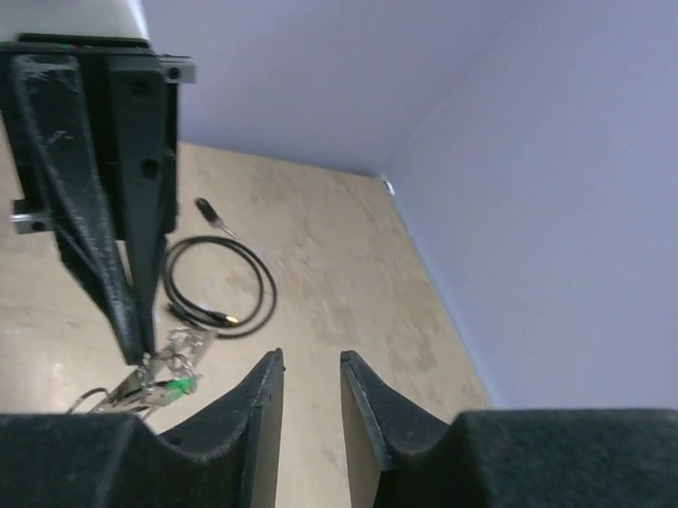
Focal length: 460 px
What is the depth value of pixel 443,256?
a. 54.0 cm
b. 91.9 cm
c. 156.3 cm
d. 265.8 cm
b
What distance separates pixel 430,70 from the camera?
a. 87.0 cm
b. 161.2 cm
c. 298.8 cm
a
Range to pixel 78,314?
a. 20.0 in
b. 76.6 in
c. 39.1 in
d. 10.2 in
a
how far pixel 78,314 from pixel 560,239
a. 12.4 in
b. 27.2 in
b
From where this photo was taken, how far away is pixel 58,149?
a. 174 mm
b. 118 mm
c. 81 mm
a
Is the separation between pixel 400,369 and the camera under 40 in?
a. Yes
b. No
a
